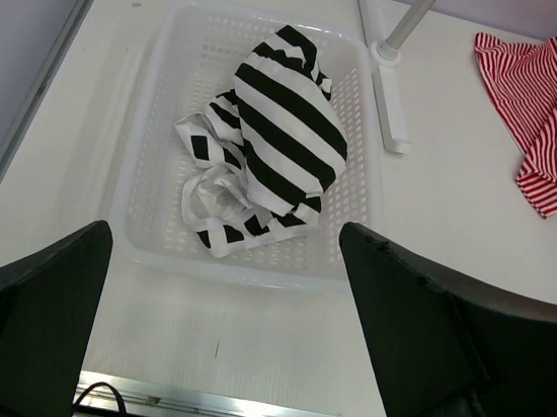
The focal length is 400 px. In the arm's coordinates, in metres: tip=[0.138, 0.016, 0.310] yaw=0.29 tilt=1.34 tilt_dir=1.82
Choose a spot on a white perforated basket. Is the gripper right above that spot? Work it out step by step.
White perforated basket: at (207, 36)
Going straight down, the gripper lands at: (184, 326)
Offset right in the image: about 0.003 m
Offset up in the image: about 0.361 m
Image right, in the arm's axes = (cos(yaw), sin(yaw)) = (cos(0.29), sin(0.29)) = (0.958, 0.286)
Image up, in the arm's axes = (-sin(yaw), cos(yaw)) = (-0.286, 0.958)
Move = offset right * image right + offset up * image up = 0.003 * (0.958, 0.286) + 0.361 * (-0.286, 0.958) = (-0.100, 0.347) m
Target = tip + move = (0.138, 0.016) + (-0.100, 0.347) = (0.038, 0.363) m
Length of the move = sqrt((-0.100)^2 + 0.347^2) = 0.361 m
Lined up (within 0.02 m)? 0.361 >= 0.02, so no
